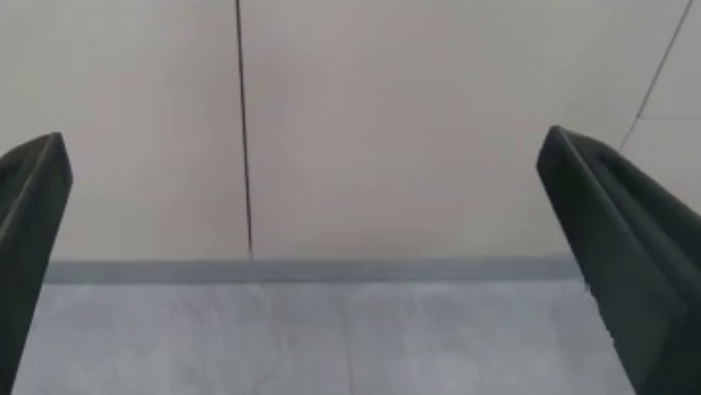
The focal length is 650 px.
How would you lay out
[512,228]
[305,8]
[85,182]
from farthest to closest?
1. [512,228]
2. [85,182]
3. [305,8]

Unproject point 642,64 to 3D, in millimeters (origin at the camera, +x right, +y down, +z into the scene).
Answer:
(272, -126, 646)

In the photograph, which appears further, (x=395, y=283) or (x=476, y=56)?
(x=395, y=283)

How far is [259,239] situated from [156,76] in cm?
26.3

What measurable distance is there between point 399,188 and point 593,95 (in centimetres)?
21.5

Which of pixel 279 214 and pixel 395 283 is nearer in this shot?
pixel 279 214

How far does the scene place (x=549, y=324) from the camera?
90.3cm

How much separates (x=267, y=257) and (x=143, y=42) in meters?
0.336

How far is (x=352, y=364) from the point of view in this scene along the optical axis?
2.744ft

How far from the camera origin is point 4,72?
554 millimetres

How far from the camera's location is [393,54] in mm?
601

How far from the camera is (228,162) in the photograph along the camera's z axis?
67.3 cm

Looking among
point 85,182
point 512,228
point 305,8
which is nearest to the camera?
point 305,8

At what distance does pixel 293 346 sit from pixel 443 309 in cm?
21.2

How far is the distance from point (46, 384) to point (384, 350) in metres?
0.430

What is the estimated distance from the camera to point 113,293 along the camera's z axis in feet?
2.828

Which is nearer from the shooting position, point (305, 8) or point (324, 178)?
point (305, 8)

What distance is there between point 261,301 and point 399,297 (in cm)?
19.0

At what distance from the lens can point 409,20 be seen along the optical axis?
1.891 ft

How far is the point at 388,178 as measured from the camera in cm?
72.0

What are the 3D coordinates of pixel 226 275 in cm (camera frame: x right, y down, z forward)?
(-17.5, 10.9, 88.9)

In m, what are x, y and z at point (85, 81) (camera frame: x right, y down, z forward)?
(-0.248, -0.108, 0.576)

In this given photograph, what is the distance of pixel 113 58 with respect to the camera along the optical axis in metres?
0.563
